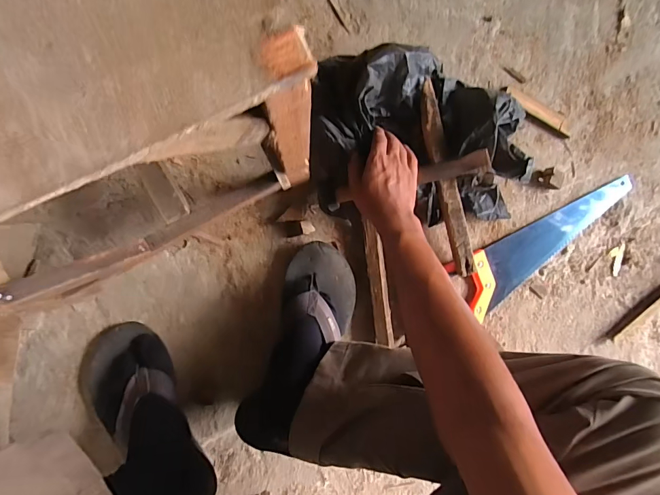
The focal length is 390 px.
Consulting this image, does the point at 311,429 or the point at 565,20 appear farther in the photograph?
the point at 565,20

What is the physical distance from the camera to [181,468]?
520mm

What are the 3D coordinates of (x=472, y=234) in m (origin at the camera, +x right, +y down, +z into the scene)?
(0.238, -0.022, 0.630)

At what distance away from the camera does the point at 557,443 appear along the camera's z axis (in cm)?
32.5

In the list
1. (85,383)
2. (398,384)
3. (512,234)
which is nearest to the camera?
(398,384)

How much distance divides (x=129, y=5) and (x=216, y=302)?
1.529 ft

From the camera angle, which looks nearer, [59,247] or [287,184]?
[287,184]

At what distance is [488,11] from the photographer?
640mm

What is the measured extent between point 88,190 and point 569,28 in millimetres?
826

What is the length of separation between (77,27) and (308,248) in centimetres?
42.7

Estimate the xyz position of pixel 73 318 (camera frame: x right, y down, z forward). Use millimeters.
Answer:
(-361, 101, 574)

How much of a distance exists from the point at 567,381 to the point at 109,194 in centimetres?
62.2

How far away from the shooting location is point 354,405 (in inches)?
18.11

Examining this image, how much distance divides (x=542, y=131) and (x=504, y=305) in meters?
0.31

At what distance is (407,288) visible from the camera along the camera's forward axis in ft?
1.41

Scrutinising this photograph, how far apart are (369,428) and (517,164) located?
42.1 centimetres

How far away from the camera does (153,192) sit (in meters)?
0.48

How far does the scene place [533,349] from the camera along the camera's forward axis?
0.67 m

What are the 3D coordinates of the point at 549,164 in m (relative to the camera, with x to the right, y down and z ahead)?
(0.378, -0.142, 0.643)

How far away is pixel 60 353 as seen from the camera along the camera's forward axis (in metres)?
0.57

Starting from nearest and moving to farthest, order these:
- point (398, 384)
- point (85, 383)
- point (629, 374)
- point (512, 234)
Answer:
point (629, 374)
point (398, 384)
point (85, 383)
point (512, 234)

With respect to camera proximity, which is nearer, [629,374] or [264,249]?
[629,374]

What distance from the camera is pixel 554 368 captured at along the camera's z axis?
374 millimetres
